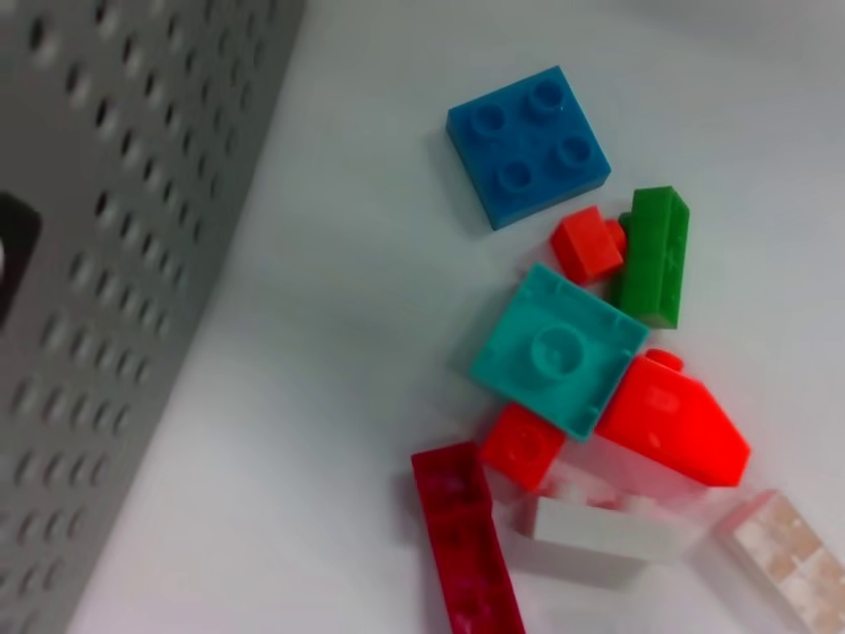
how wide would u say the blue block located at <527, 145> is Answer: 32 millimetres.
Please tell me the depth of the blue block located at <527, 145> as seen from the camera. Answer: 196 millimetres.
